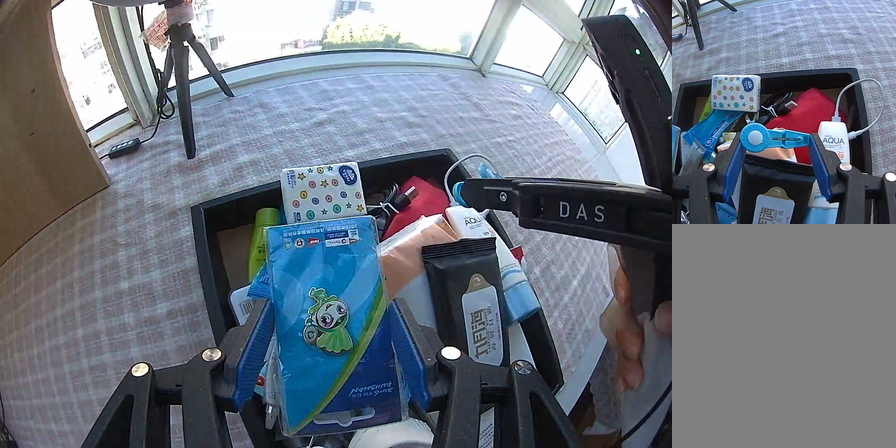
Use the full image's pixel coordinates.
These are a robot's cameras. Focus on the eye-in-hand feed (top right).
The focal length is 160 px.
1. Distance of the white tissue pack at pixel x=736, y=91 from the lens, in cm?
21.0 cm
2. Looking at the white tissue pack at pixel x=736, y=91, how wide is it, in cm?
4.9 cm
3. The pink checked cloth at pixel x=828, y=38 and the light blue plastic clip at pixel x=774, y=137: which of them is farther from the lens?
the pink checked cloth
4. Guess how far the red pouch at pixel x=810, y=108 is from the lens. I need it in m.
0.203 m
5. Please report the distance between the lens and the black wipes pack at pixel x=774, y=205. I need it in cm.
12.5 cm
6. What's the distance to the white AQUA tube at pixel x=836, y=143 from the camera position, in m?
0.164 m
